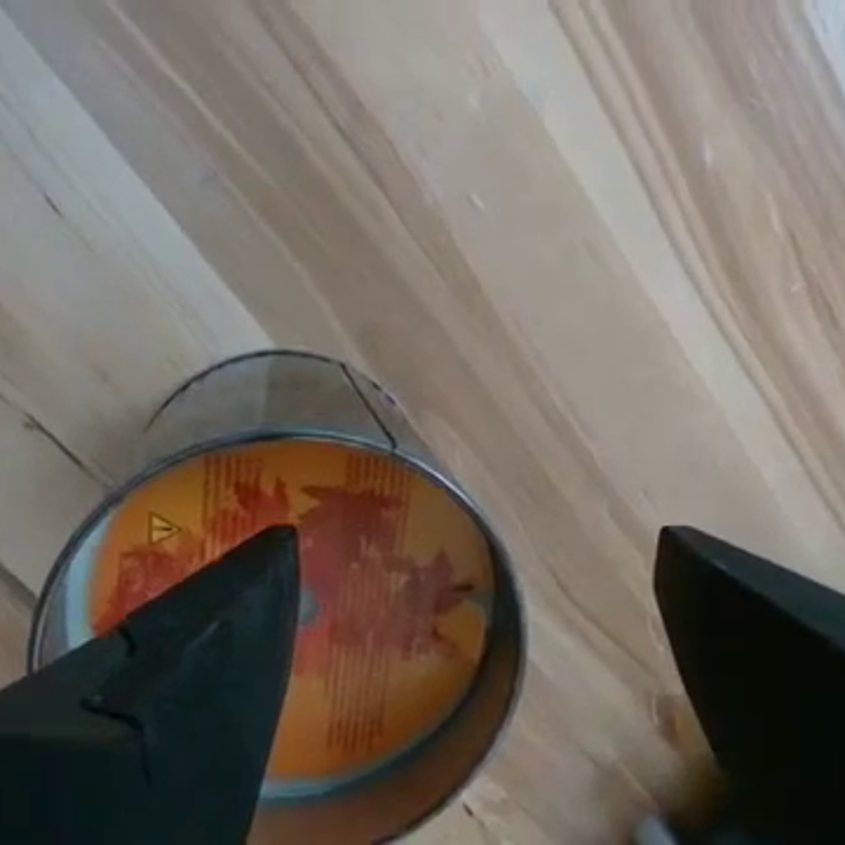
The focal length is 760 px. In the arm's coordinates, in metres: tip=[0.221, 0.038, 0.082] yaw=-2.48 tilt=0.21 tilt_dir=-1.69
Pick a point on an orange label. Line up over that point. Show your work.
Orange label: pixel (360, 616)
Where the gripper would land: (467, 508)
Gap right in the picture ≈ -0.017 m
Gap up in the picture ≈ -0.021 m
Picture right, in the arm's axes = (cos(yaw), sin(yaw)) = (cos(-2.48), sin(-2.48)) = (-0.789, -0.614)
Picture up, in the arm's axes = (-sin(yaw), cos(yaw)) = (0.614, -0.789)
Move = gap right × picture right + gap up × picture up = -0.017 × (-0.789, -0.614) + (-0.021) × (0.614, -0.789) = (0.001, 0.027) m
New position = tip + move = (0.221, 0.038) + (0.001, 0.027) = (0.222, 0.065) m
Distance to move = √(0.001² + 0.027²) = 0.027 m
Lined up before the move (within 0.02 m)? 0.027 ≥ 0.02, so no
